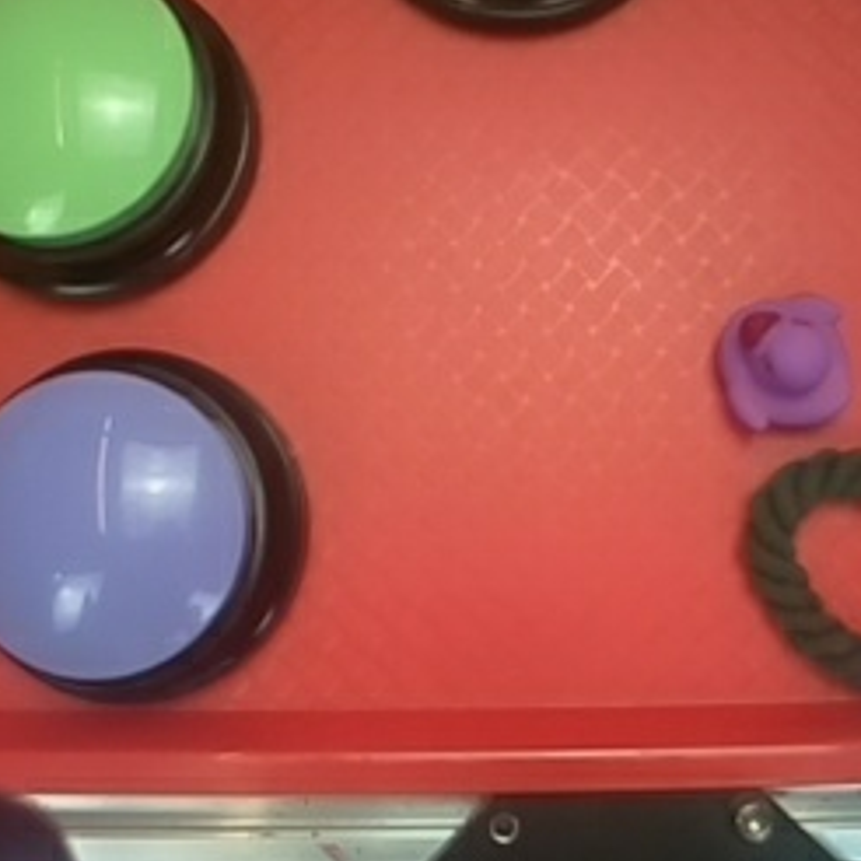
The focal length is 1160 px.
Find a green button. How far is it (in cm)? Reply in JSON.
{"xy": [64, 110], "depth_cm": 26.8}
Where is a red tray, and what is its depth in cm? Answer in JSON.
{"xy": [519, 691], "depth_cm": 28.7}
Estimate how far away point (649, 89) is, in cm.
30.4
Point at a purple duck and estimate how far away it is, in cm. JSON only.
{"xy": [792, 358], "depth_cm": 28.0}
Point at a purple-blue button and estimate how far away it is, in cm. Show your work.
Pixel: (113, 526)
Edges: (5, 653), (194, 401)
Size in pixels = √((194 - 5)² + (653 - 401)²) = 315 px
Actual size ≈ 6.9 cm
Depth = focal length × actual size / size in pixels = 1160 × 6.9 / 315 = 25.4 cm
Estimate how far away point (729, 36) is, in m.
0.306
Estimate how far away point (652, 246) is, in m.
0.300
